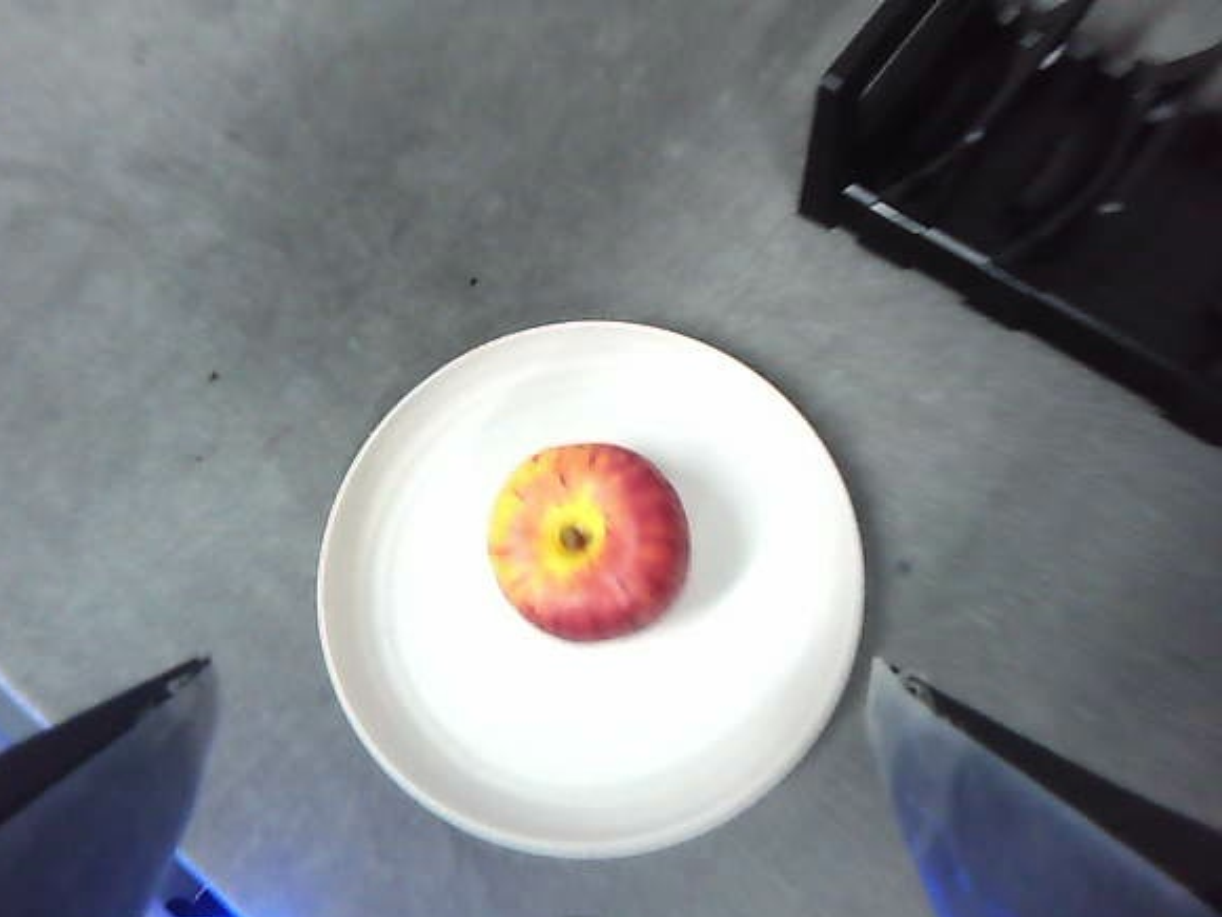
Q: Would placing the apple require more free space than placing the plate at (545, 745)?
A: no
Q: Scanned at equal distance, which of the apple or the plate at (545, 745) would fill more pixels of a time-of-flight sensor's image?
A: the plate
